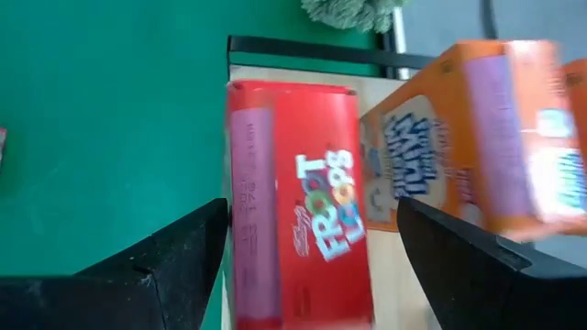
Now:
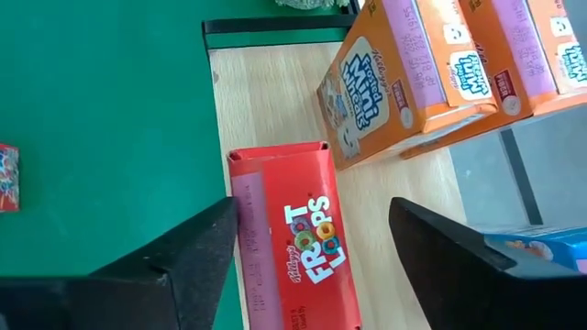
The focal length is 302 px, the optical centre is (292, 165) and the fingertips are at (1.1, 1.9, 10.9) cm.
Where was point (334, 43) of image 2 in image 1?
[370, 79]
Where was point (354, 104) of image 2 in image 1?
[393, 168]
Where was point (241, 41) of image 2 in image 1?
[268, 61]
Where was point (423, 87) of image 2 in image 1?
[504, 187]
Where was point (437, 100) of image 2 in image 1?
[519, 207]
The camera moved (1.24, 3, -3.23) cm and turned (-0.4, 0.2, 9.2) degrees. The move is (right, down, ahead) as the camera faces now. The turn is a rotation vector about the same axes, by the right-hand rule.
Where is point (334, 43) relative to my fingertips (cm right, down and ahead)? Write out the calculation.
In image 1: (370, 79)
Lens distortion: small
Corrected for the turn = (370, 79) rotated by (0.4, -0.2, -9.2) degrees = (354, 65)
Shift in y = 65 - 43 = 22 px
Pixels from centre = 65 - 165 = -100 px
Depth = (focal length * move down - pixels from centre * move ahead) / shift = (302 * 3 - (-100) * (-3.23)) / 22 = (906 - 323) / 22 = 583 / 22 = 26.5 cm
Right of the camera = (x - centre x) * depth / focal length = (334 - 292) * 26.5 / 302 = 3.7 cm
Down from the camera = (y - centre y) * depth / focal length = (43 - 165) * 26.5 / 302 = -10.7 cm
From the fingertips = (right, down, depth) - fingertips = (3.7, -10.7, 26.5) - (1.1, 1.9, 10.9) = (2.6, -12.6, 15.6) cm
Would the fingertips close on that exact spot? no
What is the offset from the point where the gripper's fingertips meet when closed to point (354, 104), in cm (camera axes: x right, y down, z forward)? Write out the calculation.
In image 1: (393, 168)
Lens distortion: small
Corrected for the turn = (393, 168) rotated by (0.4, -0.2, -9.2) degrees = (391, 150)
Shift in y = 150 - 104 = 46 px
Pixels from centre = 150 - 165 = -15 px
Depth = (focal length * move down - pixels from centre * move ahead) / shift = (302 * 3 - (-15) * (-3.23)) / 46 = (906 - 48.45) / 46 = 857.55 / 46 = 18.6 cm
Right of the camera = (x - centre x) * depth / focal length = (354 - 292) * 18.6 / 302 = 3.8 cm
Down from the camera = (y - centre y) * depth / focal length = (104 - 165) * 18.6 / 302 = -3.8 cm
From the fingertips = (right, down, depth) - fingertips = (3.8, -3.8, 18.6) - (1.1, 1.9, 10.9) = (2.7, -5.7, 7.7) cm
Would the fingertips close on that exact spot? no
